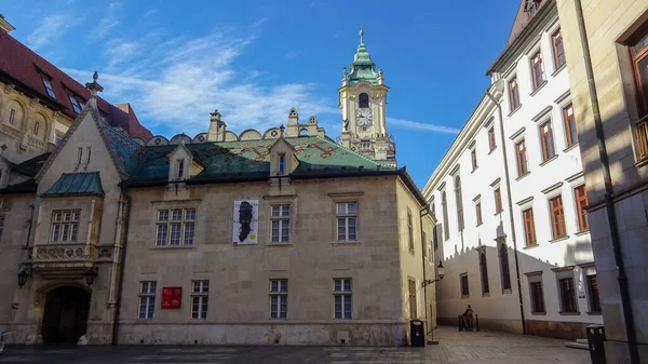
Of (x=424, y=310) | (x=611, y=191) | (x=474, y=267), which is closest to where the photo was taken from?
(x=611, y=191)

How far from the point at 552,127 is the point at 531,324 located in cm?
1037

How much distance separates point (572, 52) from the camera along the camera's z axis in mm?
12281

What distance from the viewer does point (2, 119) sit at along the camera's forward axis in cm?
3164

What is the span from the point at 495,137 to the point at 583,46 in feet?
63.5

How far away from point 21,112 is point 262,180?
21.2m

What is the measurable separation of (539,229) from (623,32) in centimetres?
1612

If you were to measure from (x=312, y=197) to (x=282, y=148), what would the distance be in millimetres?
3053

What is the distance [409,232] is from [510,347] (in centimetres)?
810

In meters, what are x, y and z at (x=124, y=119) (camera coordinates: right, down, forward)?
(-20.09, -6.32, 48.38)

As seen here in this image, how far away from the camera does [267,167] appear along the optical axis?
25281 mm

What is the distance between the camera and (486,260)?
32.2 metres

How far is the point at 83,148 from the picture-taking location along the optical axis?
85.7ft

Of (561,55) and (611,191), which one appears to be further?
(561,55)

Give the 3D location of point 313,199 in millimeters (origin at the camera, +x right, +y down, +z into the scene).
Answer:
(-504, 848, 23547)

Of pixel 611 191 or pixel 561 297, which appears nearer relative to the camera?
pixel 611 191

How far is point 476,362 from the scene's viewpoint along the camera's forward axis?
15430 mm

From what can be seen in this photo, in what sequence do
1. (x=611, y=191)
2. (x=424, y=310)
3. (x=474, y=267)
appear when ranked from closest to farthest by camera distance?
(x=611, y=191)
(x=424, y=310)
(x=474, y=267)

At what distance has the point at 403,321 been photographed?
21156mm

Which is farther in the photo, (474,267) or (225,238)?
(474,267)

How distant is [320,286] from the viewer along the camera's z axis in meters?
22.2

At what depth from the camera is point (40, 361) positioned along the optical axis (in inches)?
650

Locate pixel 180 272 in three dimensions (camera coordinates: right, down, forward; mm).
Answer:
(-7023, 4452, 23547)
